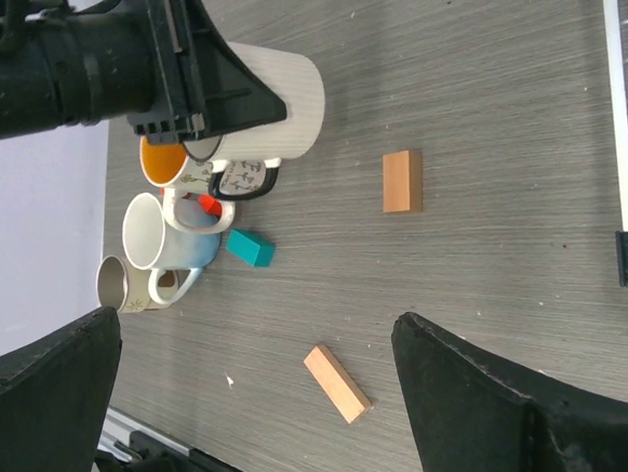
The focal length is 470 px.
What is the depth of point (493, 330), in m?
0.358
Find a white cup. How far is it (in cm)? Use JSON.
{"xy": [122, 280], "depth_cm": 59.7}
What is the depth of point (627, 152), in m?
0.251
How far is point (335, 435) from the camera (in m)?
0.454
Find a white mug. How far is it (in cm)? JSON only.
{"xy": [163, 248], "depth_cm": 51.2}
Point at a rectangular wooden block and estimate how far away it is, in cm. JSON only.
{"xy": [345, 394], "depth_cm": 43.1}
